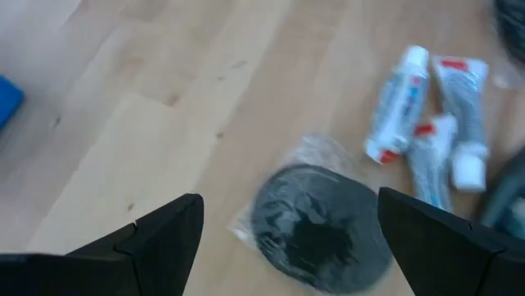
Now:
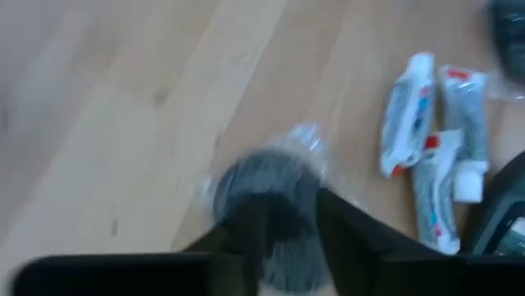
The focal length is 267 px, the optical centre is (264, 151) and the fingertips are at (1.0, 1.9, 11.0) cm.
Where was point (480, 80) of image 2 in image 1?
[478, 70]
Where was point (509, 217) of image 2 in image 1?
[511, 200]
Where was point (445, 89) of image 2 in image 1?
[440, 79]
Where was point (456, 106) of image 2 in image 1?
[451, 94]
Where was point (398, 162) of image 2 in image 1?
[386, 147]
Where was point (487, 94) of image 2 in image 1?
[495, 83]
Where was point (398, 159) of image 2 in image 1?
[386, 145]
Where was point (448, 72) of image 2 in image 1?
[442, 63]
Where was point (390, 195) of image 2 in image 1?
[388, 181]
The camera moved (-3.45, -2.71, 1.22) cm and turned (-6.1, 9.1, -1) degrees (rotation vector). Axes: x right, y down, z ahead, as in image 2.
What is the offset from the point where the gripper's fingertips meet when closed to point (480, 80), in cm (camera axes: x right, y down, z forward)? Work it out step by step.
Match in image 1: (478, 70)
Lens distortion: small
With the camera's turn undone = (478, 70) rotated by (6.1, -9.1, 1) degrees = (423, 51)
Parallax in x = 423 − 480 = -57 px
Pixels from centre = 423 − 264 = 159 px
Depth = (focal length × move right − pixels from centre × move ahead) ÷ parallax = (267 × (-3.45) − 159 × 1.22) ÷ (-57) = (-921.15 − 193.98) ÷ (-57) = -1115.13 ÷ (-57) = 19.6 cm
Right of the camera ≈ 16.1 cm
Down from the camera ≈ -5.2 cm
Offset = (right, down, depth) − fingertips = (16.1, -5.2, 19.6) − (1.0, 1.9, 11.0) = (15.1, -7.1, 8.6) cm
Between the fingers? no
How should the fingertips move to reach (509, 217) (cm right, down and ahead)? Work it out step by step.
Match in image 1: (511, 200)
Lens distortion: small
With the camera's turn undone = (511, 200) rotated by (6.1, -9.1, 1) degrees = (439, 170)
Parallax in x = 439 − 509 = -70 px
Pixels from centre = 439 − 264 = 175 px
Depth = (focal length × move right − pixels from centre × move ahead) ÷ parallax = (267 × (-3.45) − 175 × 1.22) ÷ (-70) = (-921.15 − 213.5) ÷ (-70) = -1134.65 ÷ (-70) = 16.2 cm
Right of the camera ≈ 15.0 cm
Down from the camera ≈ 4.1 cm
Offset = (right, down, depth) − fingertips = (15.0, 4.1, 16.2) − (1.0, 1.9, 11.0) = (14.0, 2.2, 5.2) cm
Between the fingers? no
